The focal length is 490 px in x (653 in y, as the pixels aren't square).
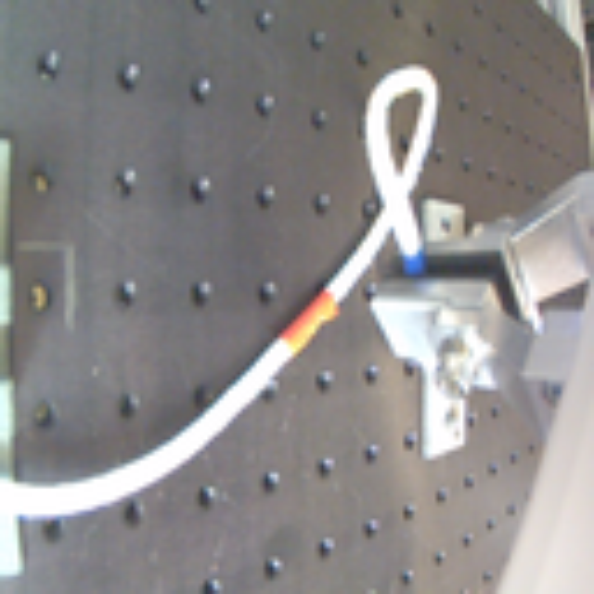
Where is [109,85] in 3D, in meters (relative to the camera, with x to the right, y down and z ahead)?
(-0.056, -0.049, 0.137)

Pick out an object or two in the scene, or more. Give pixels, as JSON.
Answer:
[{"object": "long thin white cable", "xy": [350, 280]}]

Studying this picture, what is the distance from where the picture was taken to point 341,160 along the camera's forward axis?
19.3 centimetres

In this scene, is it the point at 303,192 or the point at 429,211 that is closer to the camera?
the point at 303,192

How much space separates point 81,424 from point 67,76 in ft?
0.249

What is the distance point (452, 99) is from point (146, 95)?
6.47 inches

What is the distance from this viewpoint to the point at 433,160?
23.0 centimetres

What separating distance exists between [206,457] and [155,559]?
1.18 inches

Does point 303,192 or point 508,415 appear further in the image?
point 508,415

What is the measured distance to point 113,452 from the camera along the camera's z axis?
0.137 meters

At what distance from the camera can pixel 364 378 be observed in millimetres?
199

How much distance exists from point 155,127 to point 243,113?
0.110 ft

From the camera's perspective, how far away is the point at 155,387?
0.477ft

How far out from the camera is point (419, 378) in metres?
0.220

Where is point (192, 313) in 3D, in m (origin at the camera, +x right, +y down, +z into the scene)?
(-0.032, 0.003, 0.154)

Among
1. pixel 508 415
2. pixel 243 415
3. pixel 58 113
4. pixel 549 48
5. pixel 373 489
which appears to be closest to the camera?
pixel 58 113

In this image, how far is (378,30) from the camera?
8.22 inches

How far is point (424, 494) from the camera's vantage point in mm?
222
